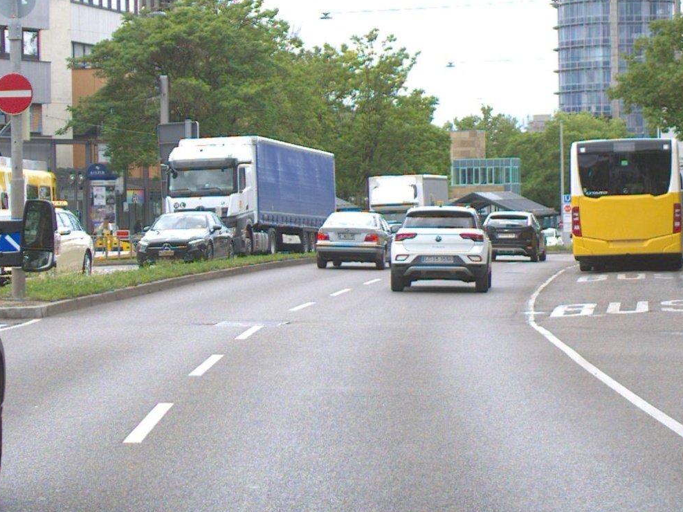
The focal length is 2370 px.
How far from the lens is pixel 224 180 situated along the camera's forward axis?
75.7 meters

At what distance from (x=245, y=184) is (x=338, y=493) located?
6302cm

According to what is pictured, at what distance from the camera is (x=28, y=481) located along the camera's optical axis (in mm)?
13055

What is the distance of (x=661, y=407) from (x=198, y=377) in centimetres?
444

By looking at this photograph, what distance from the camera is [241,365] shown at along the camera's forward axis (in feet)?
71.4

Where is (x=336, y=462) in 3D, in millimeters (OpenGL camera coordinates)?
(-27, -1215, -14058)

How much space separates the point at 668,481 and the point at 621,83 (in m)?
61.2

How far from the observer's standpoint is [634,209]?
180 ft

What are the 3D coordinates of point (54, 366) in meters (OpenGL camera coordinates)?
(-2.60, -0.99, -21.37)

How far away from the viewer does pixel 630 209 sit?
54998mm

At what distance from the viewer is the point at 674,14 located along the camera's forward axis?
73388 millimetres

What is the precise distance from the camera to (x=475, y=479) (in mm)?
13248

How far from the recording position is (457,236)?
42151 millimetres

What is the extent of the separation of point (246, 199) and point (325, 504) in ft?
208

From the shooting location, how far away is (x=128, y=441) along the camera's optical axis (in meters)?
15.0

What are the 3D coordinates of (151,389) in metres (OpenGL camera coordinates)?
(-1.52, -1.07, -18.97)
